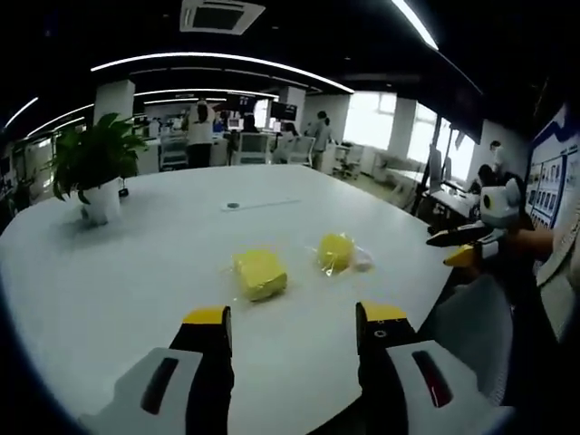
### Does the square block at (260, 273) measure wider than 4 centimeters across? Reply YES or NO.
YES

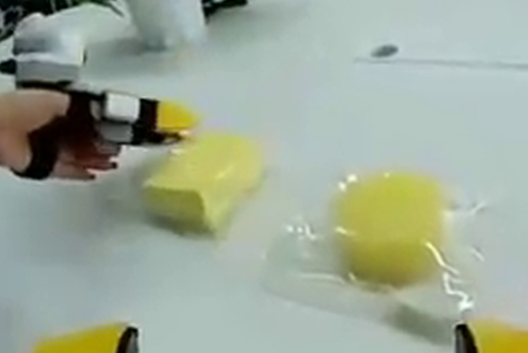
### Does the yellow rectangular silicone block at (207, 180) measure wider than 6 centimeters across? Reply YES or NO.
YES

